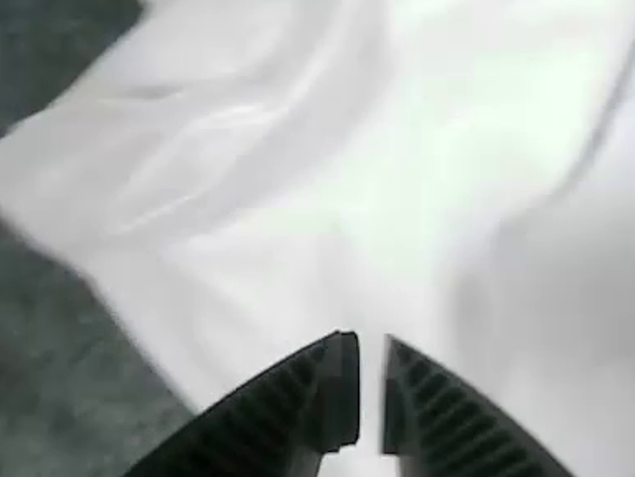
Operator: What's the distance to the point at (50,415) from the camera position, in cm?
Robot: about 21.5 cm
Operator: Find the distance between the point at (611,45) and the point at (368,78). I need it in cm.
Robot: about 5.9 cm
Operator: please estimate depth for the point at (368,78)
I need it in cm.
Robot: about 17.8 cm
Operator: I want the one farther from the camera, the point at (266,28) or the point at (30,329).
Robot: the point at (30,329)
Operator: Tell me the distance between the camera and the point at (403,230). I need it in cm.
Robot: about 18.9 cm
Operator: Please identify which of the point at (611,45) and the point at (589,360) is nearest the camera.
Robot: the point at (611,45)
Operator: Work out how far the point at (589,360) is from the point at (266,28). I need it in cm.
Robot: about 12.1 cm
